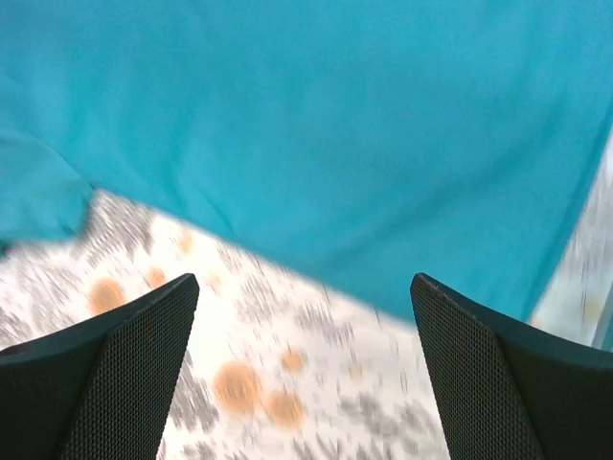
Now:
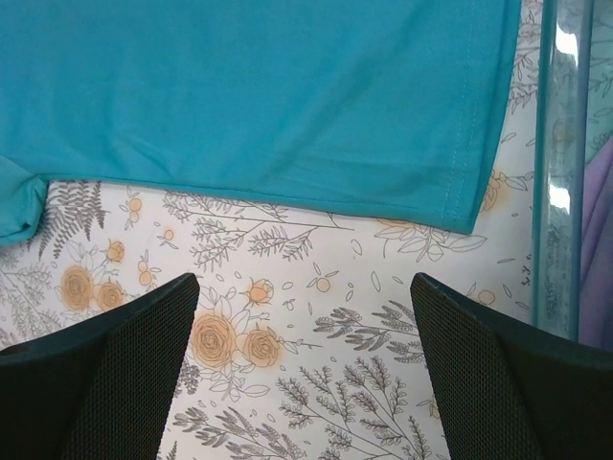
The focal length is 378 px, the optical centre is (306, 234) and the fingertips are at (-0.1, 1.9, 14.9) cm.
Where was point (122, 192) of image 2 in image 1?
[174, 225]
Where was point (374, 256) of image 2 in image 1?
[407, 357]
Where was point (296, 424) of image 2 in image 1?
out of view
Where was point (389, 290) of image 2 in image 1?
[414, 391]
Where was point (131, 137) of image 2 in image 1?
[197, 177]
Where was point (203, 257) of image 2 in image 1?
[245, 311]
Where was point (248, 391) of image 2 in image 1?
[262, 441]
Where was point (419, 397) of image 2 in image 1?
out of view
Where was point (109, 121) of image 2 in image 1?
[177, 153]
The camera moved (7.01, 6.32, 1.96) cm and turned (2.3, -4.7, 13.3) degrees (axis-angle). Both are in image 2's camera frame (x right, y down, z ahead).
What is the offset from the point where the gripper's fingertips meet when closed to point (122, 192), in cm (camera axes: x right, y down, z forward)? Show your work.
In image 1: (174, 225)
Lens distortion: small
With the camera's turn undone = (174, 225) rotated by (-2.3, 4.7, -13.3) degrees = (211, 266)
Disparity in x = 211 - 122 = 89 px
Pixels from centre = 211 - 306 = -95 px
Depth = (focal length × move right - pixels from centre × move ahead) / disparity = (378 × 7.01 - (-95) × 1.96) / 89 = (2649.78 - (-186.2)) / 89 = 2835.98 / 89 = 31.9 cm
Right of the camera ≈ -15.7 cm
Down from the camera ≈ -3.6 cm
Offset = (right, down, depth) - fingertips = (-15.7, -3.6, 31.9) - (-0.1, 1.9, 14.9) = (-15.6, -5.5, 17.0) cm
Between the fingers? no
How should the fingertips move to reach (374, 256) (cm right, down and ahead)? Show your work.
In image 1: (407, 357)
Lens distortion: small
With the camera's turn undone = (407, 357) rotated by (-2.3, 4.7, -13.3) degrees = (471, 346)
Disparity in x = 471 - 374 = 97 px
Pixels from centre = 471 - 306 = 165 px
Depth = (focal length × move right - pixels from centre × move ahead) / disparity = (378 × 7.01 - 165 × 1.96) / 97 = (2649.78 - 323.4) / 97 = 2326.38 / 97 = 24.0 cm
Right of the camera = (x - centre x) × depth / focal length = (374 - 306) × 24.0 / 378 = 4.3 cm
Down from the camera = (y - centre y) × depth / focal length = (256 - 234) × 24.0 / 378 = 1.4 cm
Offset = (right, down, depth) - fingertips = (4.3, 1.4, 24.0) - (-0.1, 1.9, 14.9) = (4.4, -0.5, 9.1) cm
Between the fingers? no
